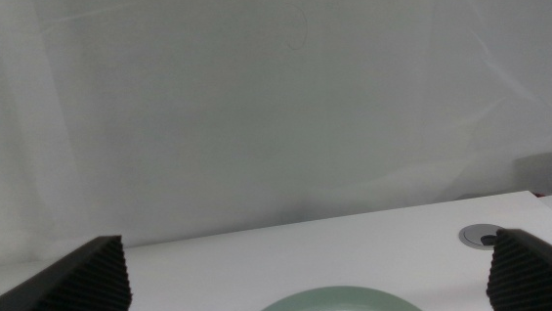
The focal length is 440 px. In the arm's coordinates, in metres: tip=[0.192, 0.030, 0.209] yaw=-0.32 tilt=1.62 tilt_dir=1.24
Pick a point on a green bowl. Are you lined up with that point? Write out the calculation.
Green bowl: at (343, 309)
Going straight down, the gripper lands: below the image
Offset right in the image: about 0.023 m
Offset up in the image: about 0.247 m
Image right, in the arm's axes = (cos(yaw), sin(yaw)) = (cos(-0.32), sin(-0.32)) = (0.949, -0.315)
Image up, in the arm's axes = (-sin(yaw), cos(yaw)) = (0.315, 0.949)
Move = offset right * image right + offset up * image up = 0.023 * (0.949, -0.315) + 0.247 * (0.315, 0.949) = (0.100, 0.227) m
Goal = tip + move = (0.192, 0.030) + (0.100, 0.227) = (0.292, 0.257) m
Length of the move = sqrt(0.100^2 + 0.227^2) = 0.248 m
Lined up (within 0.02 m)? 0.248 >= 0.02, so no
